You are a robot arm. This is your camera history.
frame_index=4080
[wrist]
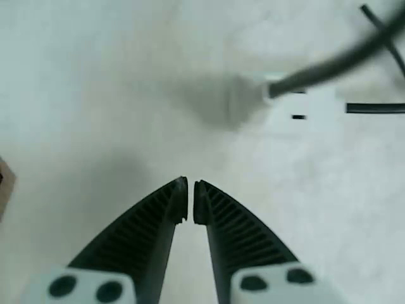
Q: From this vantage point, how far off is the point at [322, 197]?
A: ~15.8 cm
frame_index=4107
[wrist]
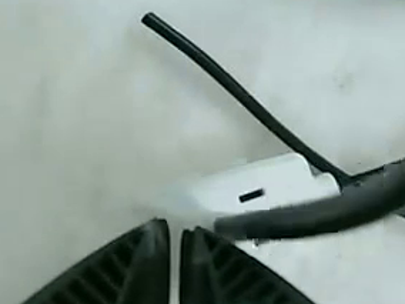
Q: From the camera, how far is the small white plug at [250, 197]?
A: ~18.3 cm
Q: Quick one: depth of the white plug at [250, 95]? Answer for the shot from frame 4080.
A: ~15.5 cm
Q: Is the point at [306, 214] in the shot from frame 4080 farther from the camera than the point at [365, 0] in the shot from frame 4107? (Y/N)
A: N
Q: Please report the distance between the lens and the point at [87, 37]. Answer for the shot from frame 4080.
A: ~15.0 cm
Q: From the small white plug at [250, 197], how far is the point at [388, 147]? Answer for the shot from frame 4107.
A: ~4.8 cm
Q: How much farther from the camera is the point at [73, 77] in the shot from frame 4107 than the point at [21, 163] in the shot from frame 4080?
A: 5.0 cm
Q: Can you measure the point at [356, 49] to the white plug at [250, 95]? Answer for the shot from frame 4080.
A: ~6.3 cm
